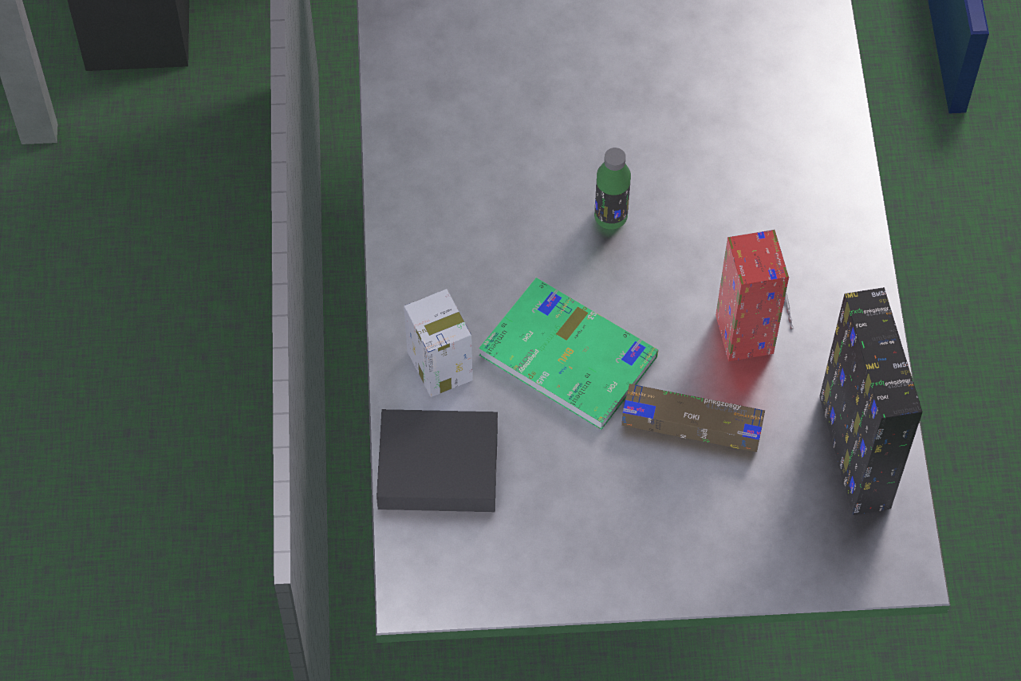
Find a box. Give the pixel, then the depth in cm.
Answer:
(751, 294), 311.6 cm

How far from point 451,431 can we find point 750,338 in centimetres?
43.3

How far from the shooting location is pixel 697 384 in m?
3.25

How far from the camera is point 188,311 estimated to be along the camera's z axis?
401.0 cm

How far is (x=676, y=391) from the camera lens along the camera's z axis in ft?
10.64

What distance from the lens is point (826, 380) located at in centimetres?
317.8

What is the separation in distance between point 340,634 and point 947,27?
154.9cm

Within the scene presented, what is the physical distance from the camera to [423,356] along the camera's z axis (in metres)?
3.17

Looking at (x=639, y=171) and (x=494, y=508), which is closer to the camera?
(x=494, y=508)

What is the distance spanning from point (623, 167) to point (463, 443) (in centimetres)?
45.5

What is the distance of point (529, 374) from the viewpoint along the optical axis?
127.28 inches

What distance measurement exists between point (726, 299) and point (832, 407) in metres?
0.21

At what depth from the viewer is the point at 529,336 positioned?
326.3cm

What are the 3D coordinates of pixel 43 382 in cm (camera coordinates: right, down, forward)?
(-78.7, 7.1, 394.0)

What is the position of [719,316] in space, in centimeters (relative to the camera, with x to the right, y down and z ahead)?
(29.3, -3.3, 328.0)

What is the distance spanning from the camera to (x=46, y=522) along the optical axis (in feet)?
12.50

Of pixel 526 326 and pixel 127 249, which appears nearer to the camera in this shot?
pixel 526 326
